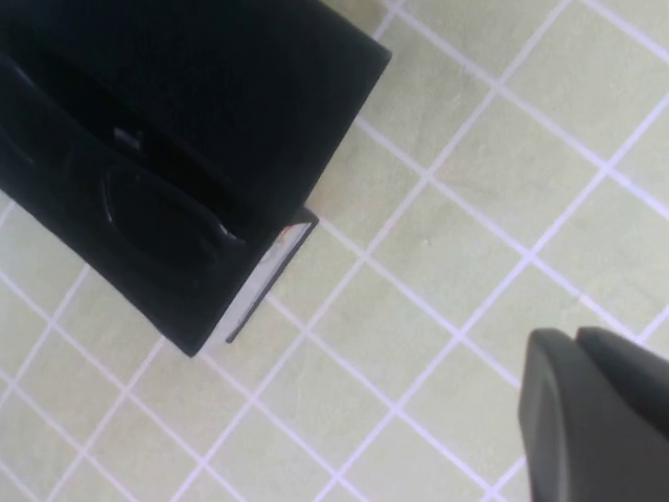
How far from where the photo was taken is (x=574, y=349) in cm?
10.7

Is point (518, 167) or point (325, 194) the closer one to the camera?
point (518, 167)

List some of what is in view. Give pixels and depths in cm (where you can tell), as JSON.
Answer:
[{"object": "case", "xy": [240, 73], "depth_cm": 20.9}, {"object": "glasses", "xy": [157, 208]}]

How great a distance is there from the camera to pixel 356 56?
0.19 meters

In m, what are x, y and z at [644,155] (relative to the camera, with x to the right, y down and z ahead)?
(0.109, -0.038, 0.223)

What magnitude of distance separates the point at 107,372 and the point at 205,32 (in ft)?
0.54

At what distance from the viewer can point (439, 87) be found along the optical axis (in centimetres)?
23.9

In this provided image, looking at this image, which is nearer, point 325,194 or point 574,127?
point 574,127

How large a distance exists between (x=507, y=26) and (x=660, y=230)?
0.09 meters

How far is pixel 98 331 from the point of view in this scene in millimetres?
294

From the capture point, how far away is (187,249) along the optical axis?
23.4 cm

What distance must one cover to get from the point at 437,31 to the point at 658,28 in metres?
0.07

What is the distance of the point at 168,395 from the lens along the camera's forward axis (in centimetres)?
28.8

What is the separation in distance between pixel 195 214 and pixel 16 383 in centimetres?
15.0

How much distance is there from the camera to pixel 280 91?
205mm

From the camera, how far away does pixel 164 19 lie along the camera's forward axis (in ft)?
0.70

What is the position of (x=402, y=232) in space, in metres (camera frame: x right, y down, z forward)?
(0.028, -0.013, 0.250)

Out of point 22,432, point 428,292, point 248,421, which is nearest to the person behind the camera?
point 428,292
